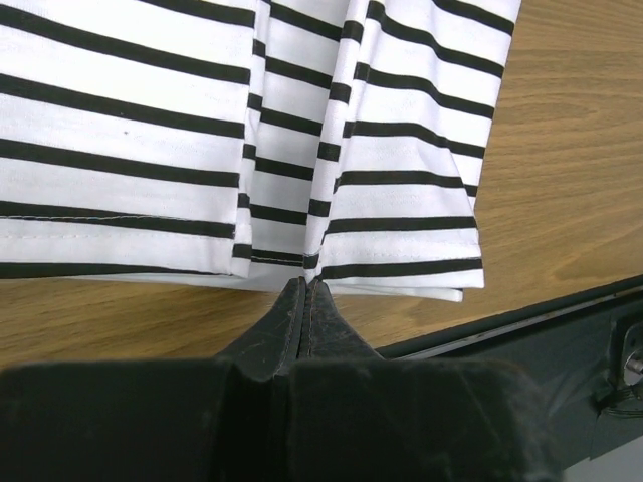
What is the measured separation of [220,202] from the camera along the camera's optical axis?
0.15 meters

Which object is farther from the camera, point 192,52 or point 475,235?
point 475,235

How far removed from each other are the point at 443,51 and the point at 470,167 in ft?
0.17

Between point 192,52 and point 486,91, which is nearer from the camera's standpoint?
point 192,52

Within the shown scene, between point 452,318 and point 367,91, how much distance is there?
12.9 centimetres

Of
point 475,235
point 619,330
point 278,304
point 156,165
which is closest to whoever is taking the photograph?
point 278,304

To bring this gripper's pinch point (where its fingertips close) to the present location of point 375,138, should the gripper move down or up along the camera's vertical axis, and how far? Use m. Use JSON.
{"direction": "up", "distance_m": 0.061}

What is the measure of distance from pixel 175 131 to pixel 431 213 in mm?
110

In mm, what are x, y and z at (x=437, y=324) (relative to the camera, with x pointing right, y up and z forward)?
(61, -42, 212)

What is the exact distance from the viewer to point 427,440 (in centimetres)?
2.9

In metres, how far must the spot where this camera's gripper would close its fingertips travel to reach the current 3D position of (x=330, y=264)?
0.02

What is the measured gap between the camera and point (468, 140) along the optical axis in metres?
0.18

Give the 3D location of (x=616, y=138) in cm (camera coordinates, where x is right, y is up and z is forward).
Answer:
(17.6, 6.6, 23.5)

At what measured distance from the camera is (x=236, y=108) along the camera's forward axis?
14.4 cm

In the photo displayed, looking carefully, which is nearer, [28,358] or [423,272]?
[28,358]

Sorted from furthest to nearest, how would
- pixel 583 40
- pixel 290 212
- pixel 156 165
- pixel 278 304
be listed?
pixel 583 40
pixel 290 212
pixel 156 165
pixel 278 304

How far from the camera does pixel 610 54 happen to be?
21.7 cm

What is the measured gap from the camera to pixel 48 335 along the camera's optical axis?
5.51 inches

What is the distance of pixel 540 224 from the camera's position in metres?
0.23

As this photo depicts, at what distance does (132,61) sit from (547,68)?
196 mm

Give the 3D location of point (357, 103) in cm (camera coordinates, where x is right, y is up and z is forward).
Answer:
(1.3, 5.5, 15.2)

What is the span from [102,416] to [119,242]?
12.2cm

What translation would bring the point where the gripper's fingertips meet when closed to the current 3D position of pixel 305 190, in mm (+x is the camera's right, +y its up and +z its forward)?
(-2, 39, 11)

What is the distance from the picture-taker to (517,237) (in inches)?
8.71

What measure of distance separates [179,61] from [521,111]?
0.17 m

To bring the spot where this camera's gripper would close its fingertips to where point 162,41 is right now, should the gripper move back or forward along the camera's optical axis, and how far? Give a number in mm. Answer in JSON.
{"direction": "back", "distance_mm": 18}

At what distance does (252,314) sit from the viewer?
16.9cm
